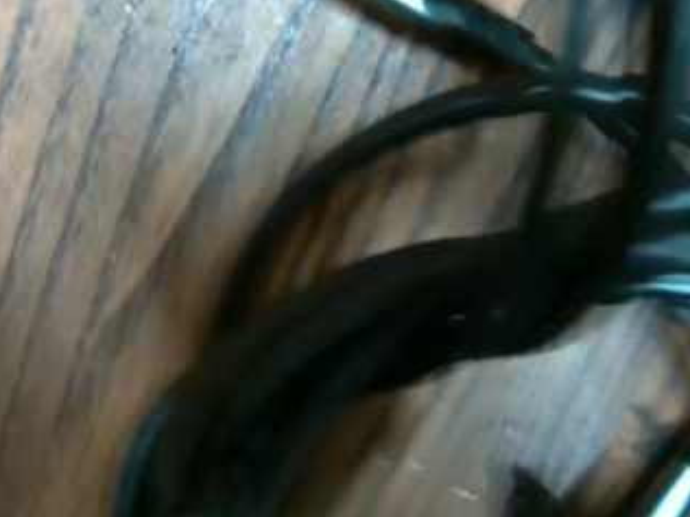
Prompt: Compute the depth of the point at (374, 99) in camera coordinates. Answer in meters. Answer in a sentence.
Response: Looking through the camera, the point at (374, 99) is about 0.108 metres away.

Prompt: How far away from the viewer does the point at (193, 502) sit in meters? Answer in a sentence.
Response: The point at (193, 502) appears at a camera distance of 0.080 metres.

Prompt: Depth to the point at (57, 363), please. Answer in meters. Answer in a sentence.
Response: The image puts the point at (57, 363) at a depth of 0.113 metres.

